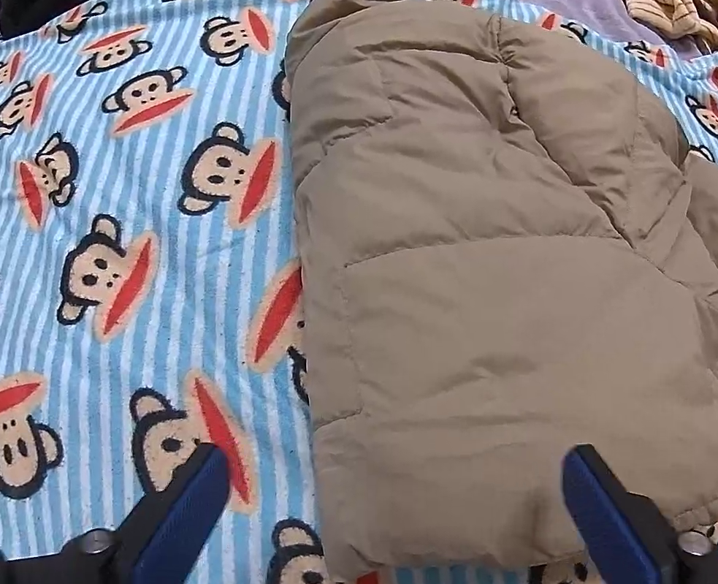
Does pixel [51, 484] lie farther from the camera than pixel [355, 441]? yes
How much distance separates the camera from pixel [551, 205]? 17.7 cm
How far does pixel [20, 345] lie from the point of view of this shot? 23.0 cm
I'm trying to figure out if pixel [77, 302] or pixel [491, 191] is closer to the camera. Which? pixel [491, 191]
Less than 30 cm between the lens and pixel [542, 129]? yes
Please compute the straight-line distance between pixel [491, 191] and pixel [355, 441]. 11.2 cm
